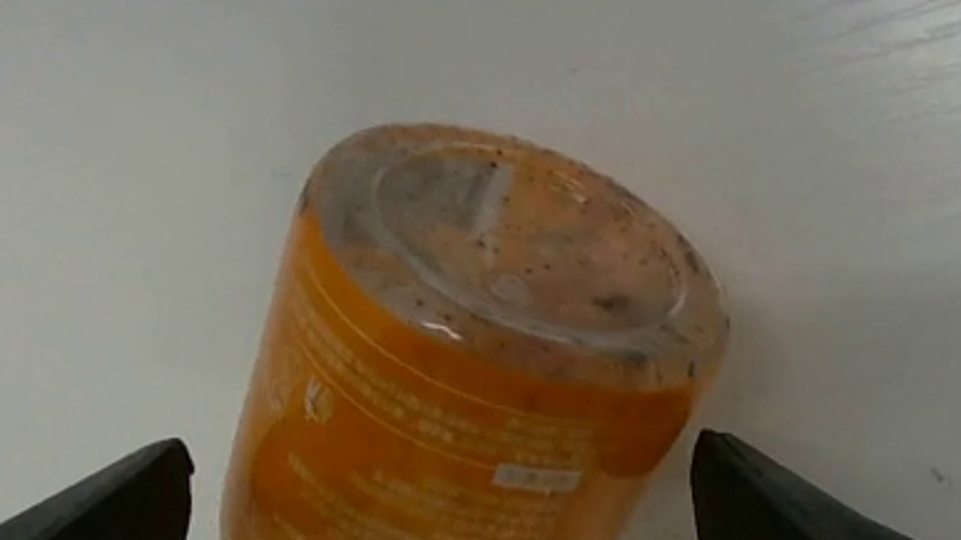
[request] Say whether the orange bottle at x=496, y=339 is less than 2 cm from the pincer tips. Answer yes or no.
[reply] No.
